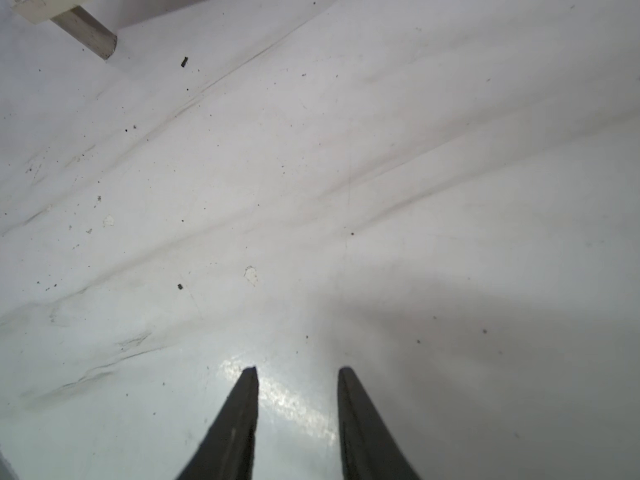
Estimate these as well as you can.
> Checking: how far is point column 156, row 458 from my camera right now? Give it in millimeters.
The camera is separated from point column 156, row 458 by 152 mm.
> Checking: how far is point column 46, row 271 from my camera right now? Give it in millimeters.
The camera is separated from point column 46, row 271 by 218 mm.
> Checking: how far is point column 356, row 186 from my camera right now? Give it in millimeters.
The camera is separated from point column 356, row 186 by 138 mm.
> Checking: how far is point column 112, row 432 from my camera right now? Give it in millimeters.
The camera is separated from point column 112, row 432 by 165 mm.
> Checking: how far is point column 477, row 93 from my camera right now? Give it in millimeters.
The camera is separated from point column 477, row 93 by 126 mm.
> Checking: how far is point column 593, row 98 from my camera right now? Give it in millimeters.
The camera is separated from point column 593, row 98 by 112 mm.
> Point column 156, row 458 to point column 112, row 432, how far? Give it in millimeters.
The straight-line distance between point column 156, row 458 and point column 112, row 432 is 38 mm.
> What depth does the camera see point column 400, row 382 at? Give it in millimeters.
The camera sees point column 400, row 382 at a depth of 119 mm.
